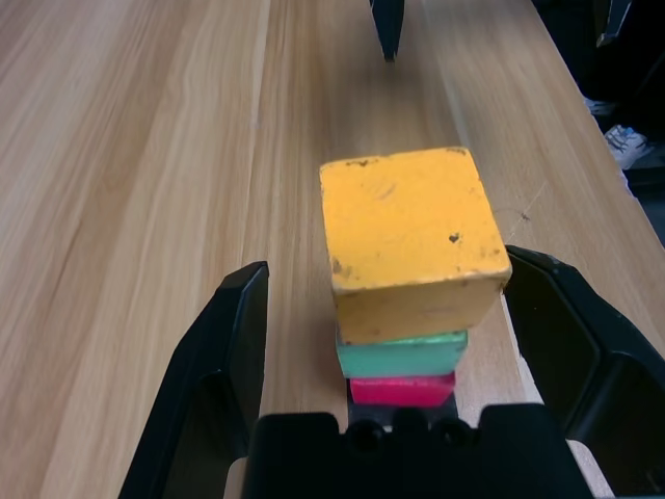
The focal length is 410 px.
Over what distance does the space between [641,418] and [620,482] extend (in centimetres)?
1.5

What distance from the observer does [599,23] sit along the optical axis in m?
0.147

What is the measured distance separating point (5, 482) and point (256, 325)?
0.172m

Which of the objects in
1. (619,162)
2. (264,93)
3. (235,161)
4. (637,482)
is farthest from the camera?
(619,162)

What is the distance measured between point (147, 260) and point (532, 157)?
9.63 inches

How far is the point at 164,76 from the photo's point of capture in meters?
0.331

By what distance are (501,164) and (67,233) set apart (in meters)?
0.276

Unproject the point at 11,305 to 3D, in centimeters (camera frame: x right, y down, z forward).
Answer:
(-18.3, 3.1, 23.0)

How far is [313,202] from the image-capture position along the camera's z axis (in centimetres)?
25.2

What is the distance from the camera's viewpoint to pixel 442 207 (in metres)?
0.102

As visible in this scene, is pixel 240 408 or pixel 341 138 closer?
pixel 240 408

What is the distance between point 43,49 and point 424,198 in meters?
0.424

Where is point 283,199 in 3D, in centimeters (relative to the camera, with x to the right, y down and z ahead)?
(-3.1, -3.2, 25.5)

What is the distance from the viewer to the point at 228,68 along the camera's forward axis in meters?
0.330

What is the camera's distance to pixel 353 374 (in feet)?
0.483

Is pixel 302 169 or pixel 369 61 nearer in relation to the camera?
pixel 302 169

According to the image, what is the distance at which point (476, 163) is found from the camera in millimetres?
258

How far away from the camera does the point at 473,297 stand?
100mm

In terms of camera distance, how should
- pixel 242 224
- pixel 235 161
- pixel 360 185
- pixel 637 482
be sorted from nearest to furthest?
pixel 637 482
pixel 360 185
pixel 242 224
pixel 235 161

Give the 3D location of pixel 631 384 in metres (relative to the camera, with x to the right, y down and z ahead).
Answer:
(0.053, 0.024, 0.073)

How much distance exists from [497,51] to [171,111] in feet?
0.830

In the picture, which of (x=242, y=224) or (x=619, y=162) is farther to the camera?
(x=619, y=162)

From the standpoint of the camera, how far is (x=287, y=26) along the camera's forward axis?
13.92 inches
